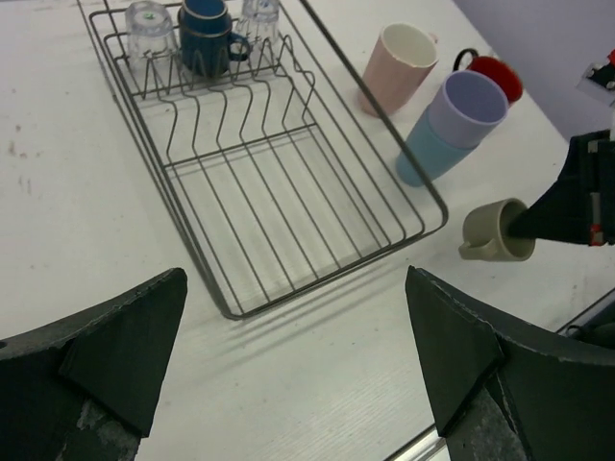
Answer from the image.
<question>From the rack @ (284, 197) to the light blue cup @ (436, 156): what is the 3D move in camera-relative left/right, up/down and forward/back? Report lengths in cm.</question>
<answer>Right by 18.5 centimetres, up by 4.9 centimetres and back by 1.3 centimetres</answer>
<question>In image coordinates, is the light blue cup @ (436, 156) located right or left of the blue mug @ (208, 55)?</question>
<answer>Right</answer>
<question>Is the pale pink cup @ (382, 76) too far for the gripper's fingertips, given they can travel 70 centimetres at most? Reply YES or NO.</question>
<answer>NO</answer>
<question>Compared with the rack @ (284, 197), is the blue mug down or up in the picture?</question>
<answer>Up</answer>
